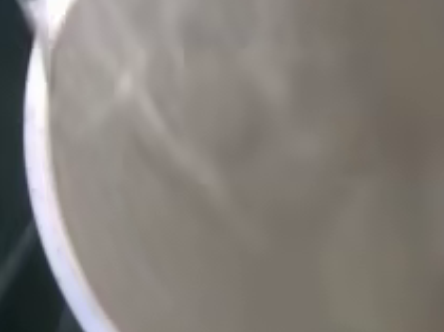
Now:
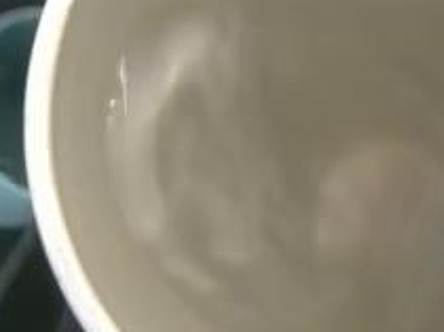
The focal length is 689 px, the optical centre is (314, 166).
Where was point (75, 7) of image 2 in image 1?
moved
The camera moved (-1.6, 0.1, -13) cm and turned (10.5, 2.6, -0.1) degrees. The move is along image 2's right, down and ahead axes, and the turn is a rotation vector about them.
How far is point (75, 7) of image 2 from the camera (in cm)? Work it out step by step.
Same point in image 1: it moved, so can't triangulate
Depth ≈ 7.5 cm
